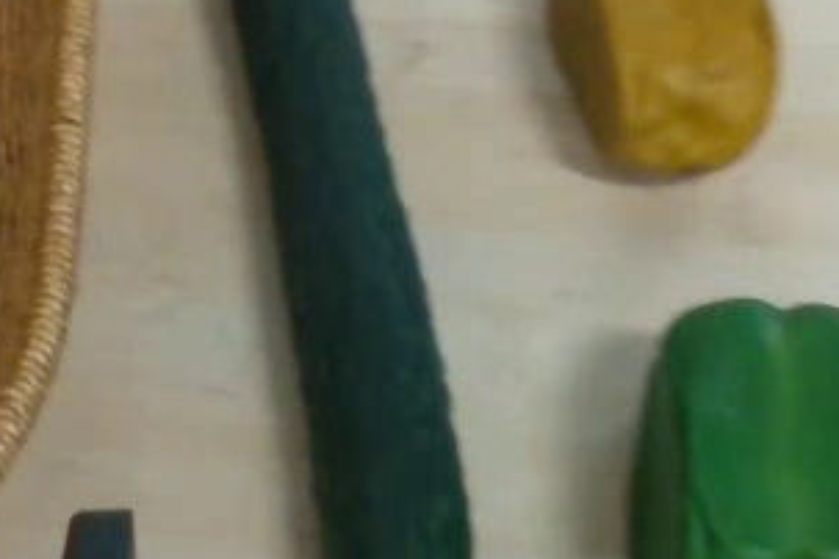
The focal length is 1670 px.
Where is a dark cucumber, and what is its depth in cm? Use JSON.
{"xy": [389, 493], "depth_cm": 42.4}
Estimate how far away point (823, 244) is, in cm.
50.5
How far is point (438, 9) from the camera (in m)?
0.529
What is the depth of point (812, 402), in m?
0.421
